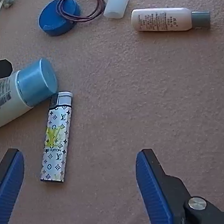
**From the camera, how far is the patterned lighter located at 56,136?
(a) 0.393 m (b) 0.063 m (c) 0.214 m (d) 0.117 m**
(c)

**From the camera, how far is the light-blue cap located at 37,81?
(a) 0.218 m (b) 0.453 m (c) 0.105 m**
(a)

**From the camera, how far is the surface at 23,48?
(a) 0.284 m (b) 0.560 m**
(a)

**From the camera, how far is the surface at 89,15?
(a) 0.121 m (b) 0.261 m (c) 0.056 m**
(b)

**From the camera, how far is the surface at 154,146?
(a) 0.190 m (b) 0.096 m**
(a)

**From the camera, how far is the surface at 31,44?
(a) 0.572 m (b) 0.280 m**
(b)

